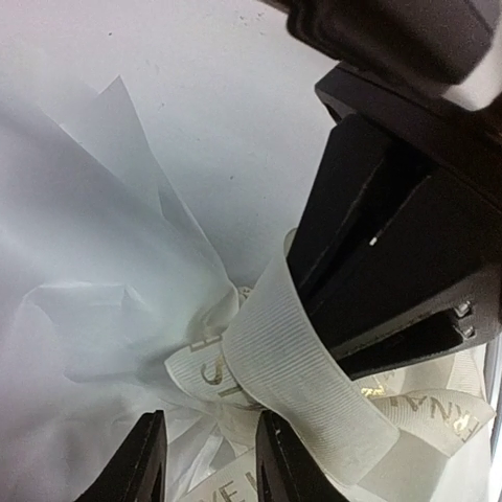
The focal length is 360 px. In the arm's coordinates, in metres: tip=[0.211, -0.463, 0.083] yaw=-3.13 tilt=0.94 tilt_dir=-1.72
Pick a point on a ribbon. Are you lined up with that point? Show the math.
Ribbon: at (310, 396)
Spot straight below the gripper: (192, 421)
Error right in the image ≈ 0.017 m
Error up in the image ≈ 0.006 m
Image right, in the arm's axes = (cos(yaw), sin(yaw)) = (cos(-3.13), sin(-3.13)) = (-1.000, -0.012)
Image up, in the arm's axes = (-sin(yaw), cos(yaw)) = (0.012, -1.000)
Move = error right × image right + error up × image up = 0.017 × (-1.000, -0.012) + 0.006 × (0.012, -1.000) = (-0.017, -0.006) m
Target = tip + move = (0.211, -0.463) + (-0.017, -0.006) = (0.194, -0.469) m
Length of the move = √((-0.017)² + (-0.006)²) = 0.018 m
Lined up (within 0.02 m)? 0.018 < 0.02, so yes
